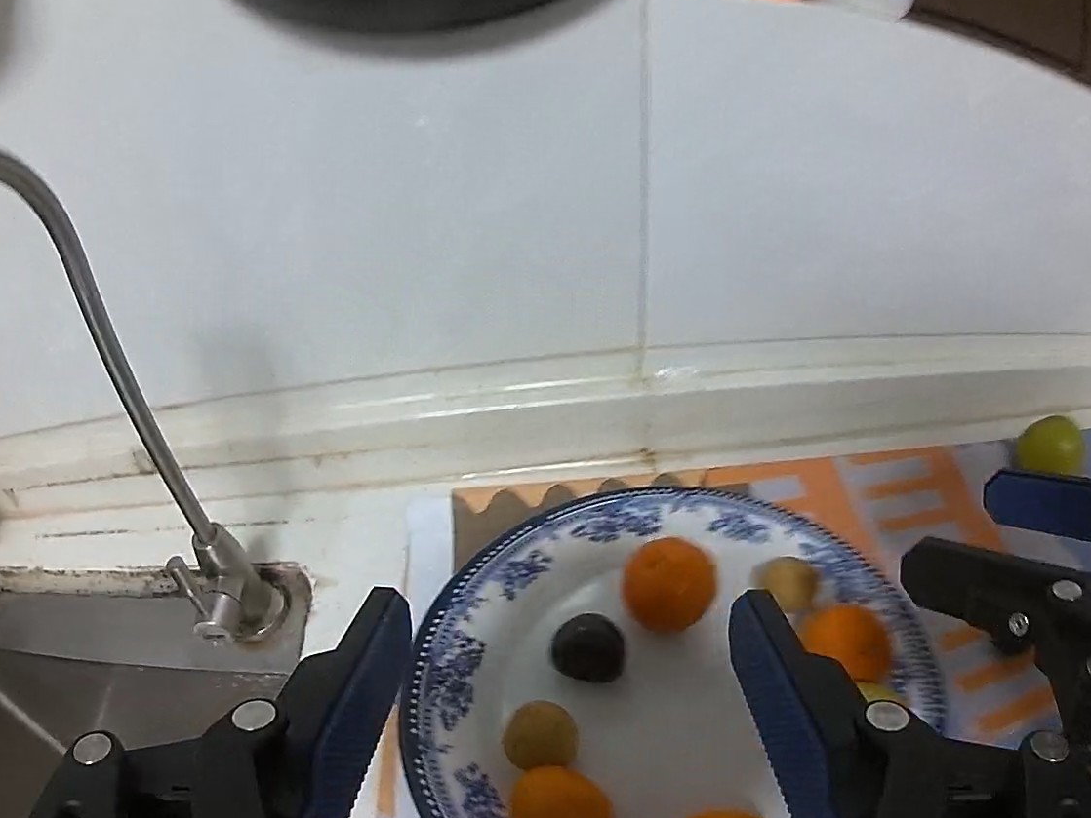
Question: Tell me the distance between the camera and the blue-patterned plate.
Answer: Roughly 208 mm.

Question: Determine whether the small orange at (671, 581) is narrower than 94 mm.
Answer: Yes.

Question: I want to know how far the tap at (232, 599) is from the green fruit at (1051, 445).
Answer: Roughly 455 mm.

